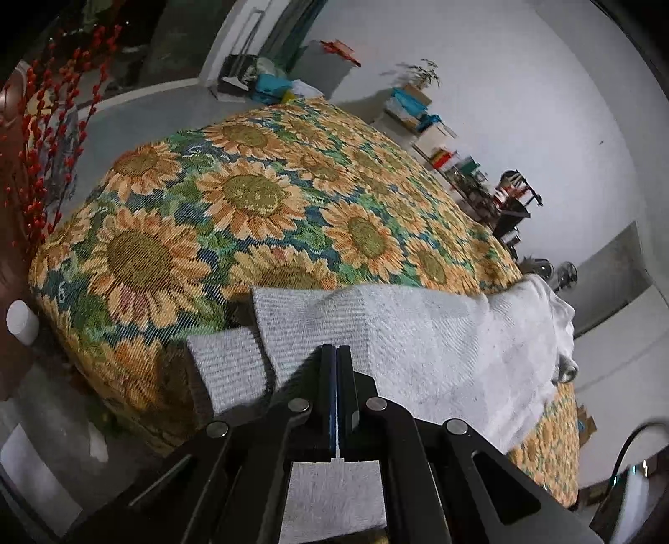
(1) Estimate how far the pale grey garment at column 418, row 335 lies from the sunflower cloth at column 251, row 197 in the physical scene. (in inches)
Solution: Around 6.2 in
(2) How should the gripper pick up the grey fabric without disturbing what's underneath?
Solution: Pinch a loose fold or edge of it and lift gently straight up, so the cover below isn't dragged along.
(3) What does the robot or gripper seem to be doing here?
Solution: It seems to be handling a piece of laundry, perhaps to spread it out or fold it.
(4) what depth is the pale grey garment at column 418, row 335 at
(in inches)
Solution: Around 6.7 in
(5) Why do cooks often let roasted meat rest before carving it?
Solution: So it keeps more of its juices.
(6) Which is closest to the camera between the sunflower cloth at column 251, row 197 and the spot at pixel column 253, row 450?
Solution: The spot at pixel column 253, row 450
(7) Depth-wise, which is further back, the spot at pixel column 453, row 230 or the spot at pixel column 521, row 119?
Solution: The spot at pixel column 521, row 119
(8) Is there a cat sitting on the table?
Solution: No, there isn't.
